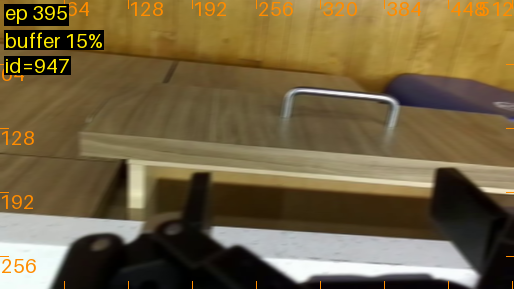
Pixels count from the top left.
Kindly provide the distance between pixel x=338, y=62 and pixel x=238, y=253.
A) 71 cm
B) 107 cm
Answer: B
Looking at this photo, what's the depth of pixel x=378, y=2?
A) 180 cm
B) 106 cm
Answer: B
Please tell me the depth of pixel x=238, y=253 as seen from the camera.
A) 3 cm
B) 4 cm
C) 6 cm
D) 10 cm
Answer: D
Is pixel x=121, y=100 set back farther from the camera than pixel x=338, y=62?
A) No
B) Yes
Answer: A
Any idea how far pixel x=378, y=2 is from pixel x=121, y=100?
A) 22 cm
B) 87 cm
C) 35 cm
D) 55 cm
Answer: B
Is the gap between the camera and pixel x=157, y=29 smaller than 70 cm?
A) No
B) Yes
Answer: A
